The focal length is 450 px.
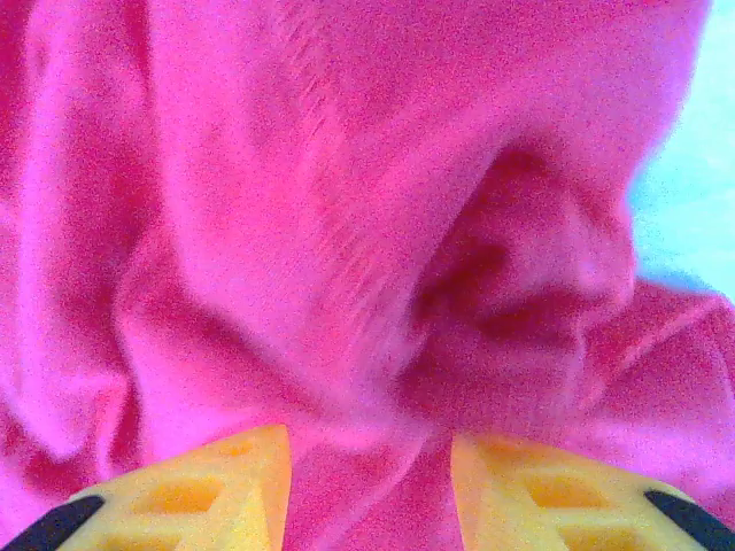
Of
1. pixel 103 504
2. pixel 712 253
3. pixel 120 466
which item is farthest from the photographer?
pixel 120 466

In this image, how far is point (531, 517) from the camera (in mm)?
58

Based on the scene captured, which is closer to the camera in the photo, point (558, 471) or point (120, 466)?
point (558, 471)

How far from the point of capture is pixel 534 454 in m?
0.074

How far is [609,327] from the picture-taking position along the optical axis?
93mm

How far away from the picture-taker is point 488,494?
0.067 m

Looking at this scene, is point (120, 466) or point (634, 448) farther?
point (120, 466)

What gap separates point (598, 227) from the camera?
0.284 ft

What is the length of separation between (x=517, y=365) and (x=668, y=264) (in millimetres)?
36

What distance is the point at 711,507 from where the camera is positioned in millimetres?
96

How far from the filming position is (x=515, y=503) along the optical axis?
0.061m

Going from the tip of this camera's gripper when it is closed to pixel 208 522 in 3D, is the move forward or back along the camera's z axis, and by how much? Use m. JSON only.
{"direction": "back", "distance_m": 0.035}

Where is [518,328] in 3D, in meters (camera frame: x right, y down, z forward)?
(0.032, 0.011, 0.093)

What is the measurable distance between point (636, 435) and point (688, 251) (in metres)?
0.039

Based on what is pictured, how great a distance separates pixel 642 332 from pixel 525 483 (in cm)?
4.4

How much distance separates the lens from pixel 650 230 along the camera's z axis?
88mm

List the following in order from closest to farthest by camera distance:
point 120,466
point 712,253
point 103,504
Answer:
point 103,504 < point 712,253 < point 120,466

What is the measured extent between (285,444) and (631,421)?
2.83 inches

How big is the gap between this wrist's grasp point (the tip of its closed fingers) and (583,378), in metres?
0.047

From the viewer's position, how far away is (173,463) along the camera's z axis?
2.90 inches

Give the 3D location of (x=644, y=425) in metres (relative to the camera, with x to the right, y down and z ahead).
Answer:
(0.059, 0.031, 0.093)

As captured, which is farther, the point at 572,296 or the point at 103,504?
the point at 572,296

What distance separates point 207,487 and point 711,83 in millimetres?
109

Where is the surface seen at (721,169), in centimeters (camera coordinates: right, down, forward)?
(6.5, -2.0, 8.1)

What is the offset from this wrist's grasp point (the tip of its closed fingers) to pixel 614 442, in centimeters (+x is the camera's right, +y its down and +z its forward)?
(5.3, 0.0, 0.3)

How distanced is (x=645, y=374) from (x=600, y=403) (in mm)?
11

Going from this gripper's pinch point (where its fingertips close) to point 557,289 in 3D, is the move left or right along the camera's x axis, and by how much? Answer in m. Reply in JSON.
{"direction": "right", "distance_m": 0.037}
